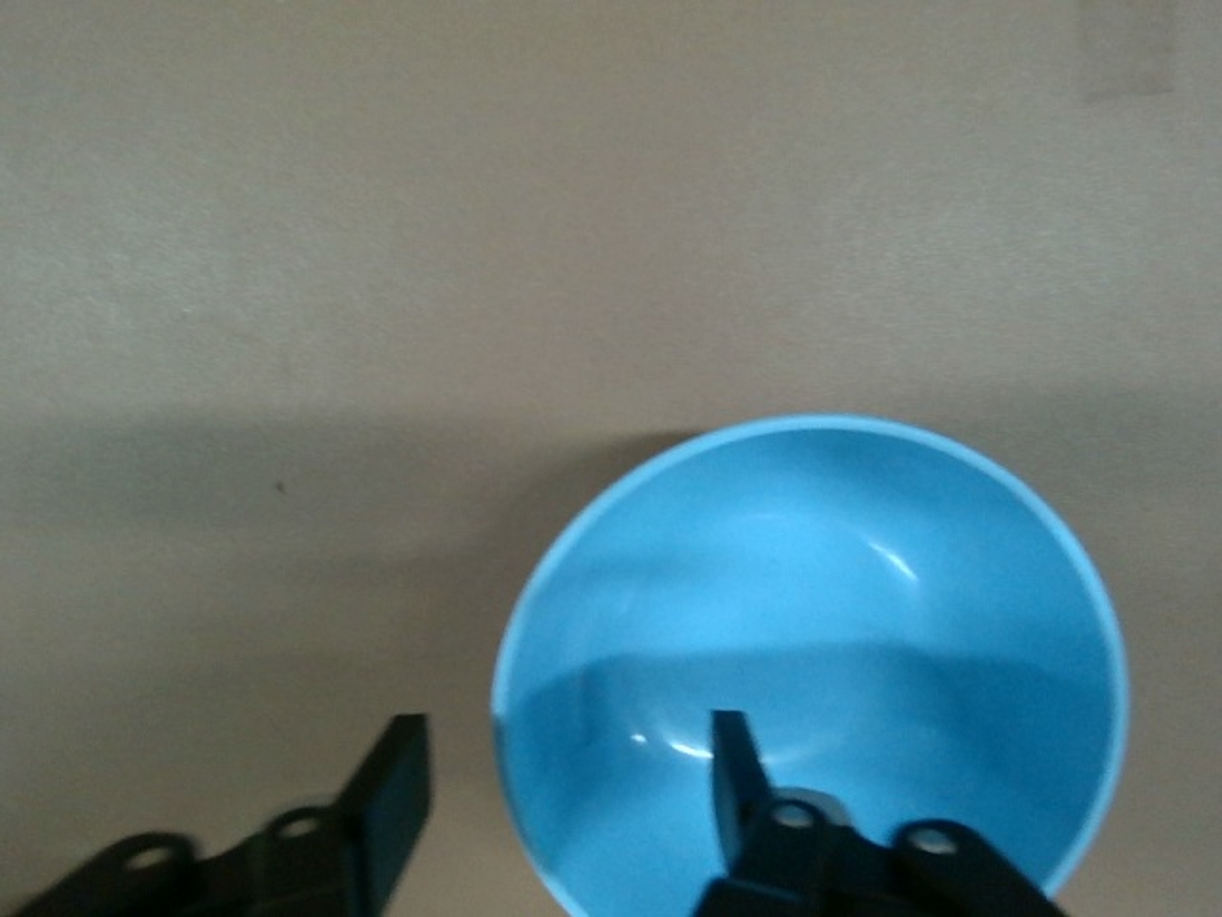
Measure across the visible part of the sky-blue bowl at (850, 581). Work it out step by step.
Physical span ≈ 12.9 cm
Opposite edges: (495, 682), (1119, 640)
Span in the image = √((1119 - 495)² + (682 - 640)²) = 625 px
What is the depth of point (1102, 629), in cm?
15.2
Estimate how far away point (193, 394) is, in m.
0.200
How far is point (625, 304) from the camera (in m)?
0.196
